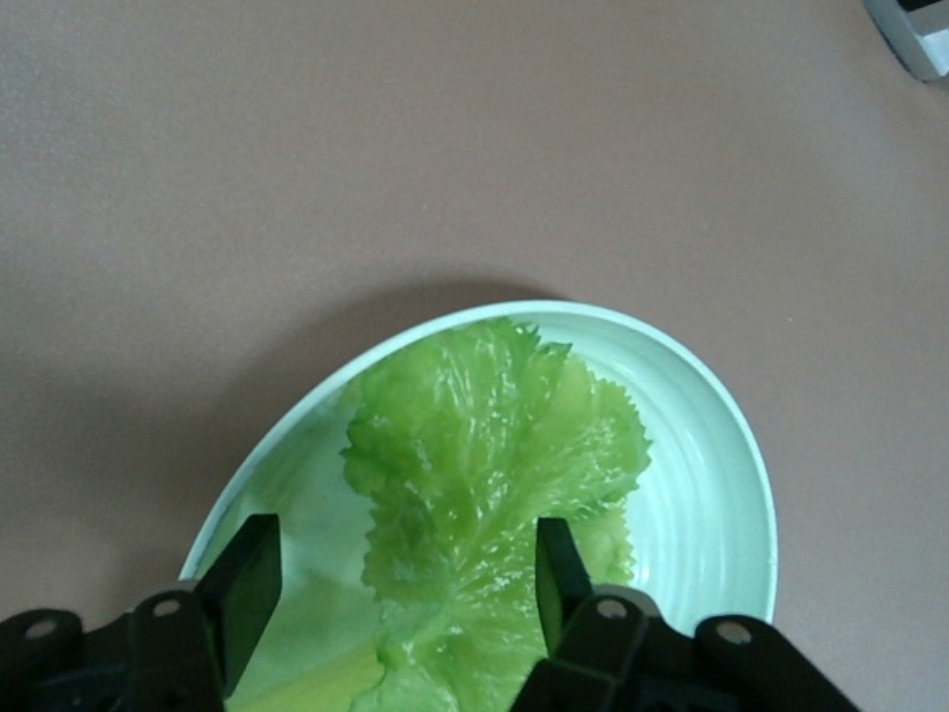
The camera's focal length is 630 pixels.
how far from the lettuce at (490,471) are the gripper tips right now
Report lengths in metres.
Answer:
0.035 m
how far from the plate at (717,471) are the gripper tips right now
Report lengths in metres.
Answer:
0.116 m
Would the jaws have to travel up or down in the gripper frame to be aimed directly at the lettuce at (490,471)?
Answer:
up
